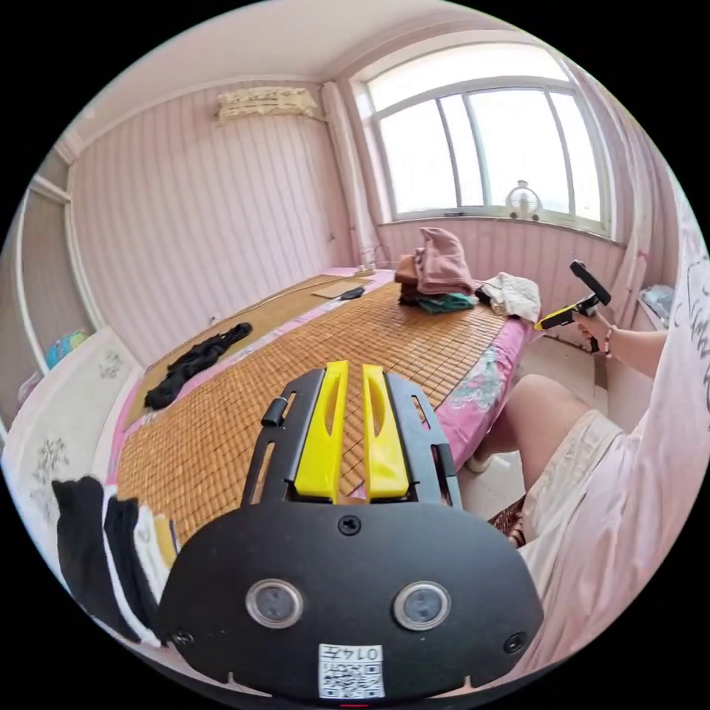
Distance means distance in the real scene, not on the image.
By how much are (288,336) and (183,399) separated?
0.637 meters

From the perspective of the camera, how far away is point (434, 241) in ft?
2.798

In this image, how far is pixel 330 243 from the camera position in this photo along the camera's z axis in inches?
85.02

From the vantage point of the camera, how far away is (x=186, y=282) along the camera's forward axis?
1.406 metres

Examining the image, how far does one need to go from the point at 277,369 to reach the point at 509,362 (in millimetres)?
878

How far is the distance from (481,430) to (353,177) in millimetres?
2560

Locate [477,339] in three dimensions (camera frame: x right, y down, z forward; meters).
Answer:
(0.442, -0.084, 0.694)

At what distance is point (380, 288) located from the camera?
4.386 ft

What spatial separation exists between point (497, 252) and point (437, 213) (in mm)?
746

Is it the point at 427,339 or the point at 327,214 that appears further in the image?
the point at 327,214

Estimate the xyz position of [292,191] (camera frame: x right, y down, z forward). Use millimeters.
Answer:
(-678, -1778, 1667)

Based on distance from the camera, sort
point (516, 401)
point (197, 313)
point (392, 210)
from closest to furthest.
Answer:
point (516, 401) → point (197, 313) → point (392, 210)

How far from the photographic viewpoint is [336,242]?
7.217 ft

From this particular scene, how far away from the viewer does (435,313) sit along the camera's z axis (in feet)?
2.974

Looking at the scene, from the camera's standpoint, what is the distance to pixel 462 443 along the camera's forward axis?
1.448ft

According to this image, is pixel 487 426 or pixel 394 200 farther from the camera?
pixel 394 200

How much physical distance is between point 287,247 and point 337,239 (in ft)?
2.057

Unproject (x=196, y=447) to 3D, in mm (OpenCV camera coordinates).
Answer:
(-546, 288, 545)

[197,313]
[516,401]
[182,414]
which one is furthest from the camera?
[197,313]

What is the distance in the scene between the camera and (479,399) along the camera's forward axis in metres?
0.513

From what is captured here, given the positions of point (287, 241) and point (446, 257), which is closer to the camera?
point (446, 257)

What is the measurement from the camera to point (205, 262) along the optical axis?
4.777 feet

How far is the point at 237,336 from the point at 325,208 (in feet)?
5.879
